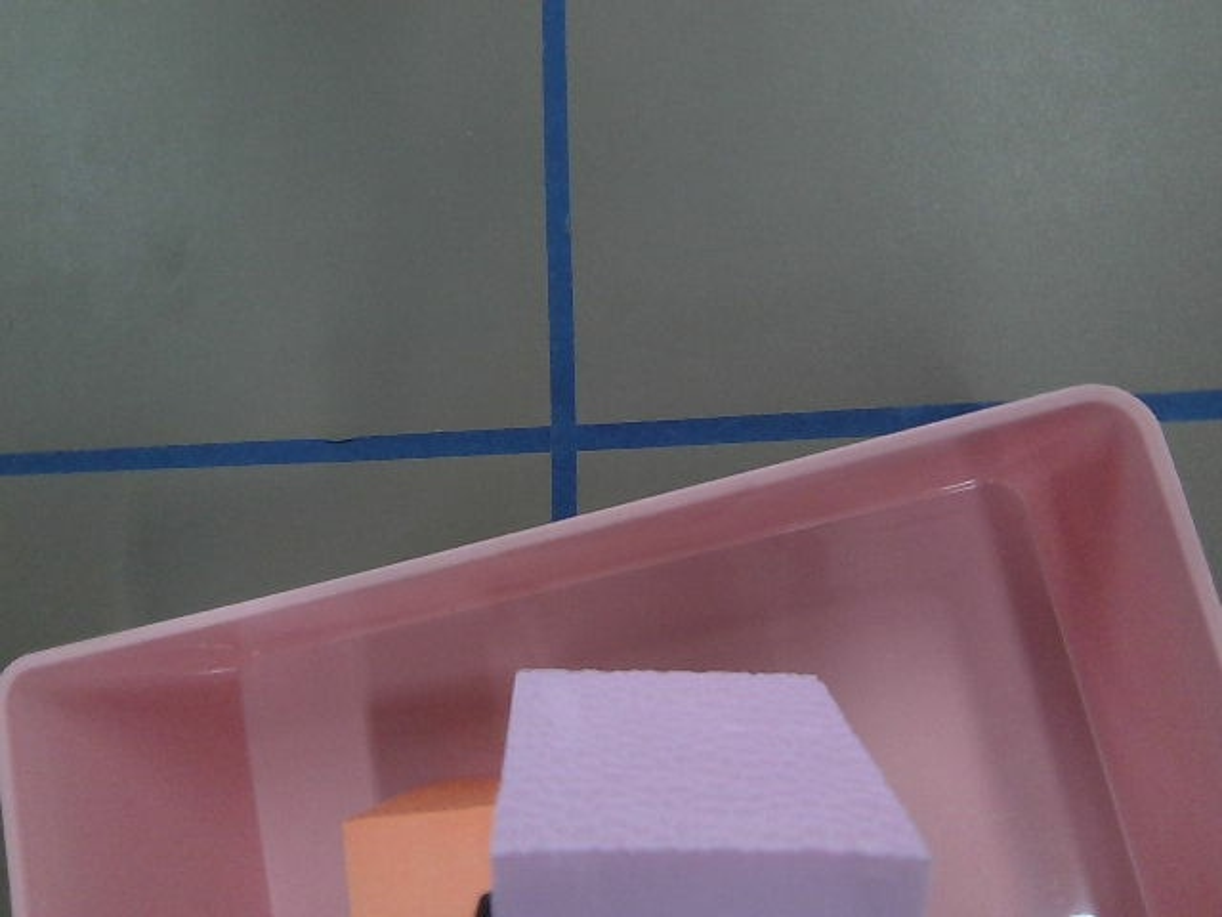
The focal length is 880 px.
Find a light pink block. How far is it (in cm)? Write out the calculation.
Location: (669, 793)
Edge pixels: (501, 793), (892, 793)
Span in the image = 892 - 501 = 391 px
Actual span ≈ 4.2 cm
Depth = focal length · actual span / span in the image = 880 · 4.2 / 391 = 9.5 cm
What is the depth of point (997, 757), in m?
0.28
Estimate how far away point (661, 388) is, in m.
0.33
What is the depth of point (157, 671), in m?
0.30
